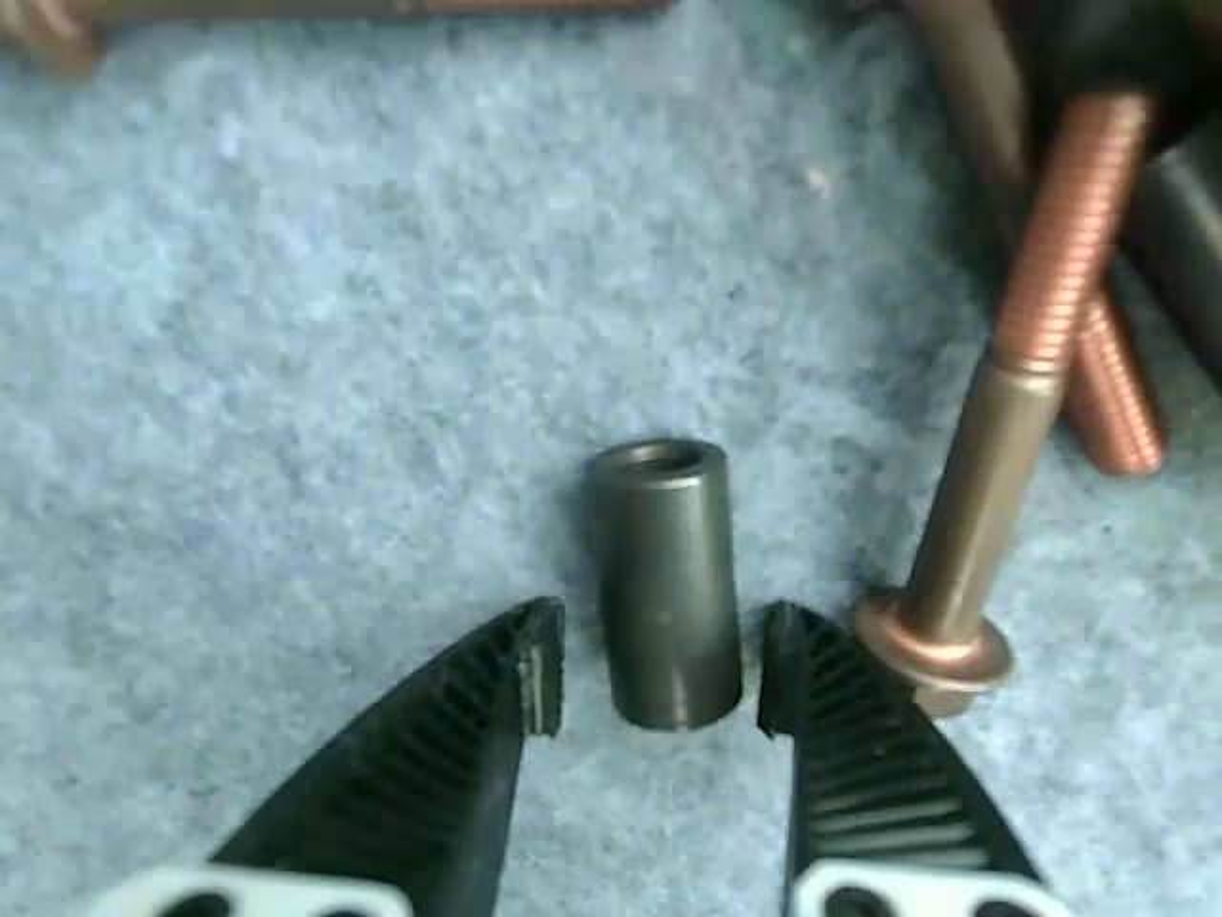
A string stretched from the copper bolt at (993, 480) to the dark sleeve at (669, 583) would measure 40 mm.
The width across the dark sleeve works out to 18 mm.
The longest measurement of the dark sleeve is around 38 mm.
